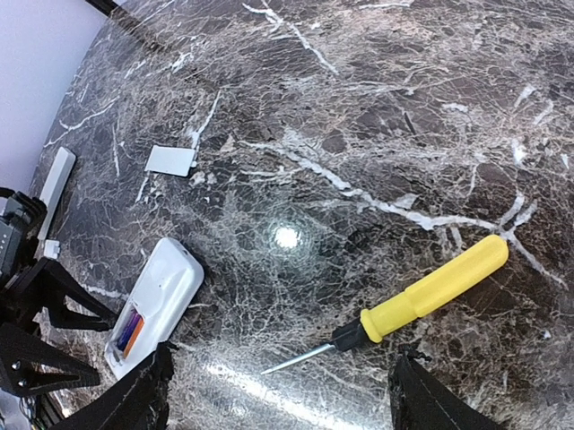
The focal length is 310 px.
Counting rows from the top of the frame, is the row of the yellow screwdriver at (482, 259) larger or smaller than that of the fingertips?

smaller

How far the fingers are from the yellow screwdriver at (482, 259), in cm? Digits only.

10

